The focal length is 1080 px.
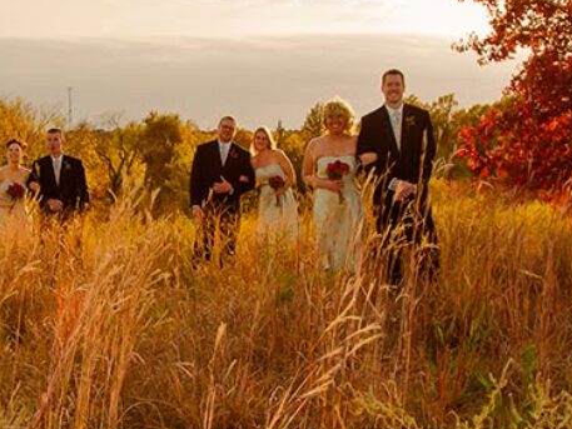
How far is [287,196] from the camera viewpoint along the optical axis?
10.6 metres

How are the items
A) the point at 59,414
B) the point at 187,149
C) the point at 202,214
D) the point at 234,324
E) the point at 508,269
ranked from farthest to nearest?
the point at 187,149 > the point at 202,214 > the point at 508,269 > the point at 234,324 > the point at 59,414

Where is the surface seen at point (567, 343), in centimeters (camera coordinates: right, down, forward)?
(149, 69, 599)

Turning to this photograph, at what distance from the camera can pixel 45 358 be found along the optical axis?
4.77 metres

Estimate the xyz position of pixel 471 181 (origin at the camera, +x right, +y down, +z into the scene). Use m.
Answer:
(1.33, -0.23, 8.04)

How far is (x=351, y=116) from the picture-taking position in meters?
9.01

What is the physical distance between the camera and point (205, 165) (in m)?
10.7

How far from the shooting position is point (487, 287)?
20.9 feet

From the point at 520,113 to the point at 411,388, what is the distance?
5.99 m

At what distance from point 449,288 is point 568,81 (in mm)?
4216

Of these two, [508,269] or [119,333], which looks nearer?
[119,333]

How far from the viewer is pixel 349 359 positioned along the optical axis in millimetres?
4534

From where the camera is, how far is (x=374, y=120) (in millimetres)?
7818

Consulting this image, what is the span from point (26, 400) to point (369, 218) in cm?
164

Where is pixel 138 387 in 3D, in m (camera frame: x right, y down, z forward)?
(-0.64, 0.75, 4.62)

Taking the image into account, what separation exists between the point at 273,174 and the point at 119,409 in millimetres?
6593

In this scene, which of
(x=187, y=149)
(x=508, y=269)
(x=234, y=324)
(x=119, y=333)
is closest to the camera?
(x=119, y=333)

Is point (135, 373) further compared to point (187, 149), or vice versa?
point (187, 149)

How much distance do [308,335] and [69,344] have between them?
8.48 feet

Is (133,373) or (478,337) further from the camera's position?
(478,337)

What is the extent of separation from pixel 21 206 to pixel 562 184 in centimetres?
508

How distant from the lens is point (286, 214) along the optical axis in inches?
398

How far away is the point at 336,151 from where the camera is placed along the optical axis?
9.01 meters
